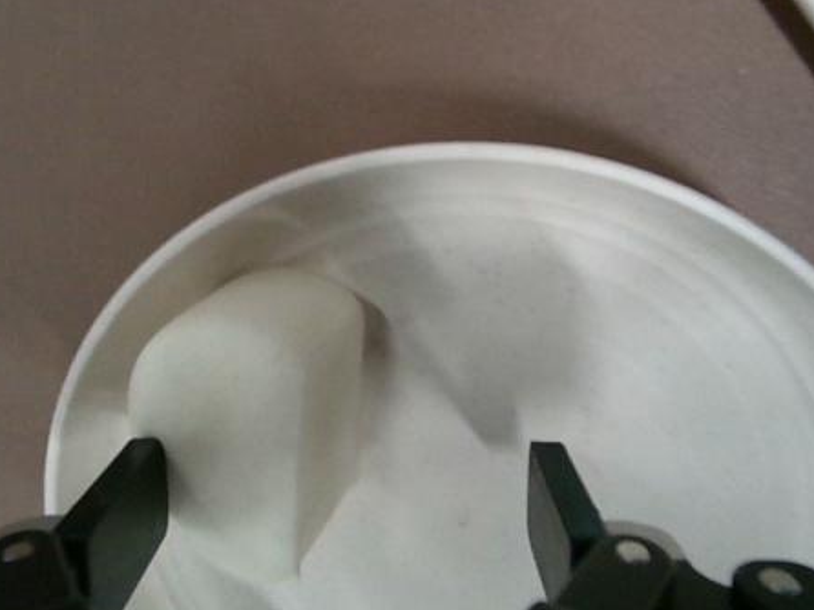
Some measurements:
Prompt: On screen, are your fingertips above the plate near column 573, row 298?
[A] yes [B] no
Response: B

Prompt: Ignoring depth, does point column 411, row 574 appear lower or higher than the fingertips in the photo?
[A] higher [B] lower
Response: B

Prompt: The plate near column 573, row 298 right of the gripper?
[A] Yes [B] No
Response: A

